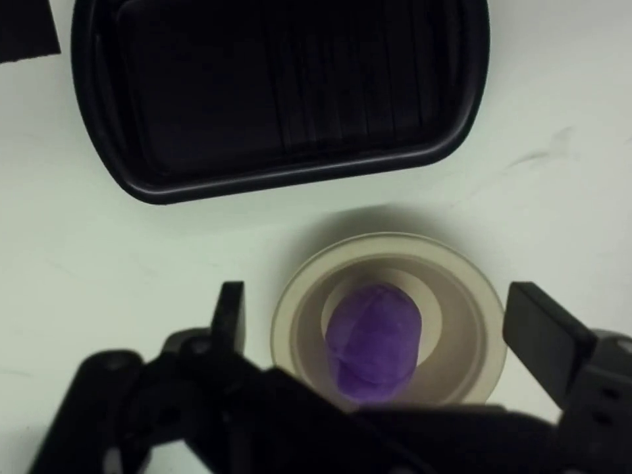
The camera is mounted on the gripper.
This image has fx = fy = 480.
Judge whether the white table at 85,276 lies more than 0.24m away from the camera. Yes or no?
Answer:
Yes.
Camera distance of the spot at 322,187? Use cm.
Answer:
About 34.5cm.
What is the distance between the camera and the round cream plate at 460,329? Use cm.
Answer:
About 35.4cm.
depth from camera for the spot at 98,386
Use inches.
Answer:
About 3.8in.
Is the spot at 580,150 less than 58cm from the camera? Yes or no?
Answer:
Yes.
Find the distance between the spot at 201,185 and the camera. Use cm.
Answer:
About 32.2cm.
